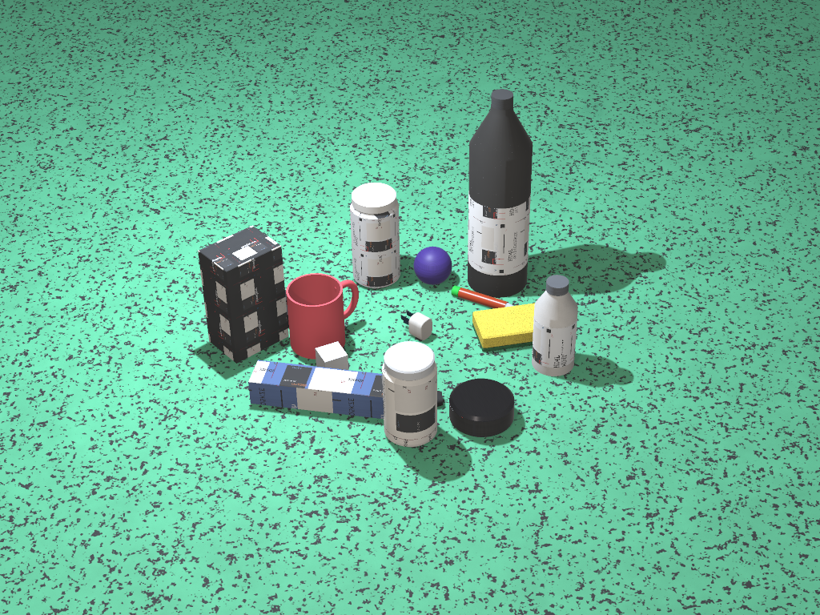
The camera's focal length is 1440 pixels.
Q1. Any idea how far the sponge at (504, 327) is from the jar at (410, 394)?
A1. About 27 cm.

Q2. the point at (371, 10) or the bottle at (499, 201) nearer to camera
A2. The bottle at (499, 201).

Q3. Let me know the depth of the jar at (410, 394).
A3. About 178 cm.

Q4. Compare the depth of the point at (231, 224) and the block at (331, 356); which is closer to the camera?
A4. The block at (331, 356).

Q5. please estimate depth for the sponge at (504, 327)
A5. About 200 cm.

